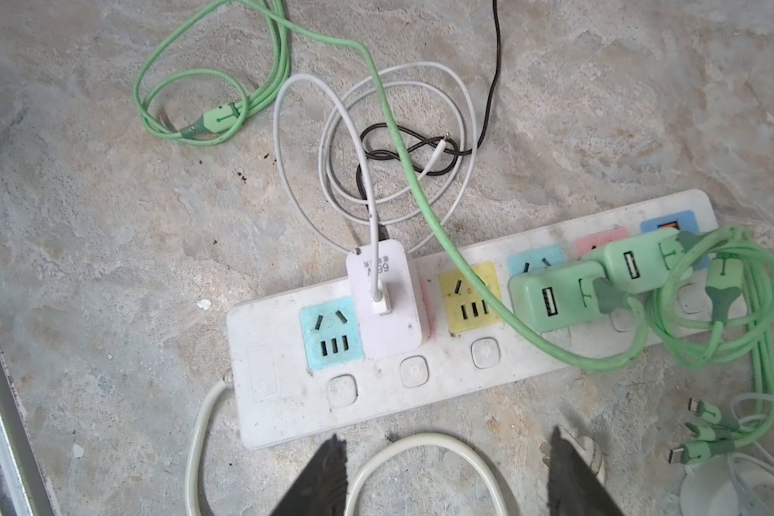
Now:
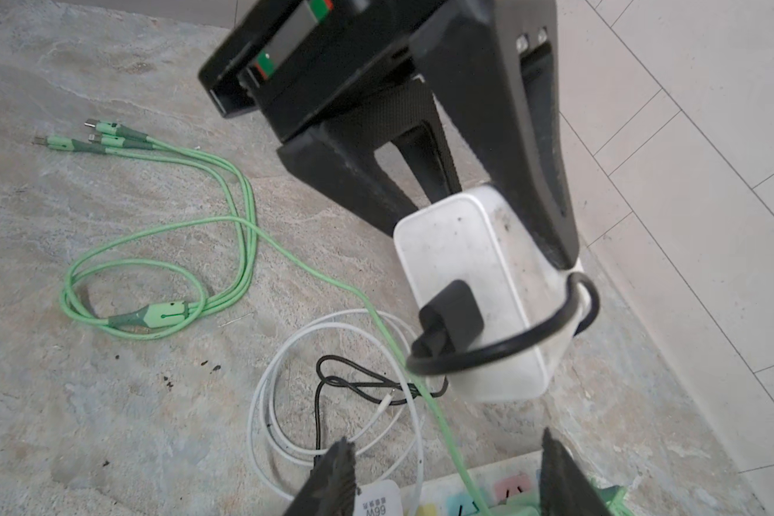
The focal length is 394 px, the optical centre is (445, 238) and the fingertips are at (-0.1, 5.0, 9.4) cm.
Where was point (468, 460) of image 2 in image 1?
[553, 217]
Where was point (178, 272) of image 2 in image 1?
[221, 77]
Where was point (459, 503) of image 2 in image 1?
[525, 260]
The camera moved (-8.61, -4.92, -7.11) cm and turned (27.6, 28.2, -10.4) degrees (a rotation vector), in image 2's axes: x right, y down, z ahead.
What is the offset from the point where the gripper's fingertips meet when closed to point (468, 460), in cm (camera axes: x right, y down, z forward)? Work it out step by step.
Same point in image 1: (553, 217)
Lens distortion: small
With the camera's turn undone = (553, 217) rotated by (-27.6, -28.2, 10.4) degrees = (336, 424)
Shift in x = 336 − 468 = -132 px
Pixels from centre = 336 − 445 = -109 px
Depth = (focal length × move right − pixels from centre × move ahead) ÷ shift = (394 × (-8.61) − (-109) × (-7.11)) ÷ (-132) = (-3392.34 − 774.99) ÷ (-132) = -4167.33 ÷ (-132) = 31.6 cm
Right of the camera ≈ 1.9 cm
Down from the camera ≈ 16.6 cm
From the fingertips = (right, down, depth) − fingertips = (1.9, 16.6, 31.6) − (-0.1, 5.0, 9.4) = (2.0, 11.6, 22.2) cm
Would the fingertips close on that exact spot? no
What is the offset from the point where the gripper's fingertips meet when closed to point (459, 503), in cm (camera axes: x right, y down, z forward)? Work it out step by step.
Same point in image 1: (525, 260)
Lens distortion: small
With the camera's turn undone = (525, 260) rotated by (-27.6, -28.2, 10.4) degrees = (293, 478)
Shift in x = 293 − 459 = -166 px
Pixels from centre = 293 − 445 = -152 px
Depth = (focal length × move right − pixels from centre × move ahead) ÷ shift = (394 × (-8.61) − (-152) × (-7.11)) ÷ (-166) = (-3392.34 − 1080.72) ÷ (-166) = -4473.06 ÷ (-166) = 26.9 cm
Right of the camera ≈ 1.0 cm
Down from the camera ≈ 16.9 cm
From the fingertips = (right, down, depth) − fingertips = (1.0, 16.9, 26.9) − (-0.1, 5.0, 9.4) = (1.1, 11.9, 17.5) cm
Would the fingertips close on that exact spot? no
